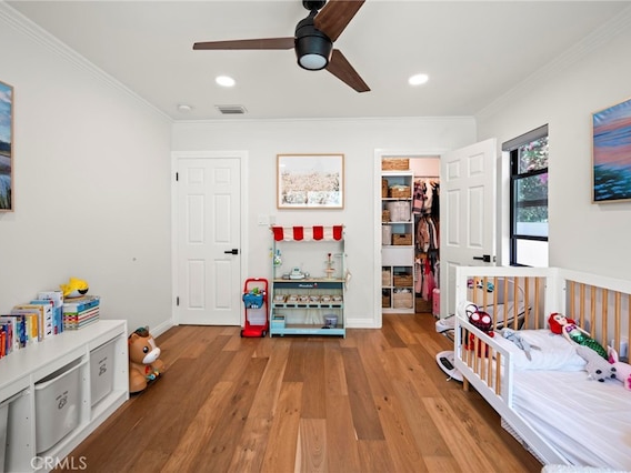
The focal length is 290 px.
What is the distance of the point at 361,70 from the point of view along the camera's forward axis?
229 centimetres

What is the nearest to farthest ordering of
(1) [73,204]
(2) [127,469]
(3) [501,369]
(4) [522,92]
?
1. (2) [127,469]
2. (3) [501,369]
3. (1) [73,204]
4. (4) [522,92]

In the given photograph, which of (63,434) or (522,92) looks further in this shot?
(522,92)

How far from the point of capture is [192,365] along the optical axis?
245 cm

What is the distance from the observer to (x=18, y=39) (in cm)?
169

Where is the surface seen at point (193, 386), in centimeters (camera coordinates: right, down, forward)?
(-91, 113, 213)

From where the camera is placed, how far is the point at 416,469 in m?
1.42

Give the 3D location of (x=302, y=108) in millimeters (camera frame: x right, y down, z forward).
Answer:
(-138, -1356, 3012)

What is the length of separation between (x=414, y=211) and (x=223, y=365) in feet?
10.1

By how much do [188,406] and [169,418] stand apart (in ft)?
0.43

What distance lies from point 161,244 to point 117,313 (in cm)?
91

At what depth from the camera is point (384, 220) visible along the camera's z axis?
398 cm

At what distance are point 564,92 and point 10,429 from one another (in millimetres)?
3863

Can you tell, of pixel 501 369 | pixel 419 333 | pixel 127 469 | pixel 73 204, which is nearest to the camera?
pixel 127 469

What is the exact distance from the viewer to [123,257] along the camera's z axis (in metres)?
2.58

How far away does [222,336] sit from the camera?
3095mm

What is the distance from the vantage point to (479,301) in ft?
9.17

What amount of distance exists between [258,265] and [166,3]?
2.45 meters

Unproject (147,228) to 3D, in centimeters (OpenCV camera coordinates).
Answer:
(-174, -9, 292)

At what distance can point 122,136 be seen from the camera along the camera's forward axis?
2566 mm

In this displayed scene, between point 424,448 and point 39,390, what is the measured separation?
1970 mm

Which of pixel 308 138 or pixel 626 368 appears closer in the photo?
pixel 626 368

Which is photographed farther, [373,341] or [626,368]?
[373,341]
